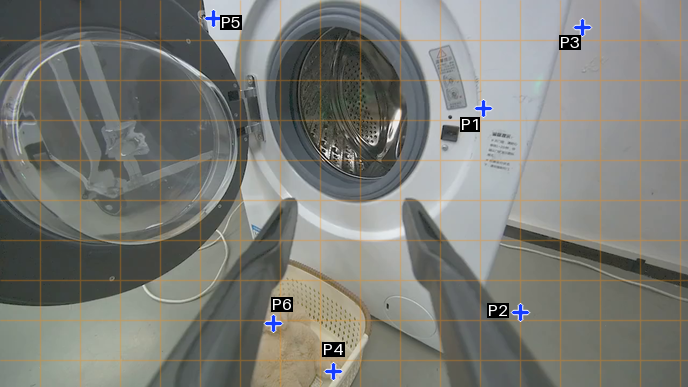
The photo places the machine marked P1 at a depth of 12 inches.
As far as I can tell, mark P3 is 23 inches from the camera.
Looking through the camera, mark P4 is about 19 inches away.
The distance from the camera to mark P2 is 25 inches.
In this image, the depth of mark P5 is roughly 20 inches.
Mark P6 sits 19 inches from the camera.
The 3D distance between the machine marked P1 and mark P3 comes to 22 inches.
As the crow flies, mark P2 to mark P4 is 19 inches.
